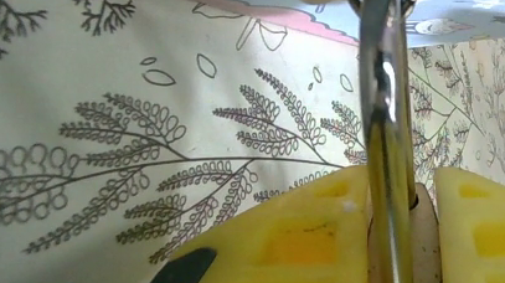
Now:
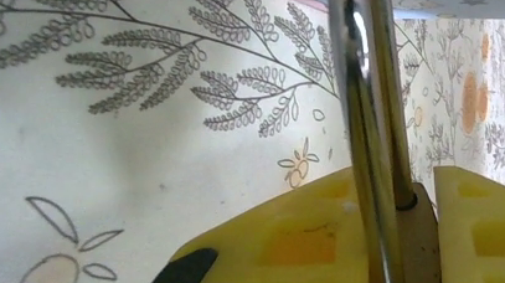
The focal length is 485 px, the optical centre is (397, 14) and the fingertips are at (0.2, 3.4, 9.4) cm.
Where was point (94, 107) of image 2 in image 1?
[154, 256]
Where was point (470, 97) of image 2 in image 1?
out of view
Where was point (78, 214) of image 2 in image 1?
out of view
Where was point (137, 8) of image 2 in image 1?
[187, 146]
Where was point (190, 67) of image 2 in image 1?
[243, 191]
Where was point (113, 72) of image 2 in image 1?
[170, 217]
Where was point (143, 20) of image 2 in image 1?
[194, 157]
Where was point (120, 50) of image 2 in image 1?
[175, 192]
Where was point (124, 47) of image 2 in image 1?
[179, 189]
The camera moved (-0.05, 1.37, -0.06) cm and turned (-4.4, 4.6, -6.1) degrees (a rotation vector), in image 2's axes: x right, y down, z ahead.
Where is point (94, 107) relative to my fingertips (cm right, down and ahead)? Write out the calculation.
Match in image 1: (154, 256)
Lens distortion: small
With the camera's turn undone = (154, 256) rotated by (4.4, -4.6, 6.1) degrees = (89, 192)
Parallax in y = 192 - 107 = 85 px
Pixels from centre = 192 - 14 = 178 px
Depth = (focal length · move down - pixels from centre · move ahead) / parallax = (485 · 1.37 - 178 · (-0.06)) / 85 = (664.45 - (-10.68)) / 85 = 675.13 / 85 = 7.9 cm
Right of the camera = (x - centre x) · depth / focal length = (94 - 397) · 7.9 / 485 = -4.9 cm
Down from the camera = (y - centre y) · depth / focal length = (107 - 14) · 7.9 / 485 = 1.5 cm
Offset = (right, down, depth) - fingertips = (-4.9, 1.5, 7.9) - (0.2, 3.4, 9.4) = (-5.1, -1.9, -1.5) cm
Is that point where the fingertips would close? no
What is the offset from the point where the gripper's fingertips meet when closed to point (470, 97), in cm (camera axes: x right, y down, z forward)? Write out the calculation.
Match in image 1: out of view, so can't triangulate
Depth ≈ 31.1 cm
Right of the camera = (x - centre x) · depth / focal length = (470 - 397) · 31.1 / 485 = 4.7 cm
Down from the camera = (y - centre y) · depth / focal length = (97 - 14) · 31.1 / 485 = 5.3 cm
Offset = (right, down, depth) - fingertips = (4.7, 5.3, 31.1) - (0.2, 3.4, 9.4) = (4.5, 1.9, 21.7) cm
Is that point where the fingertips would close? no
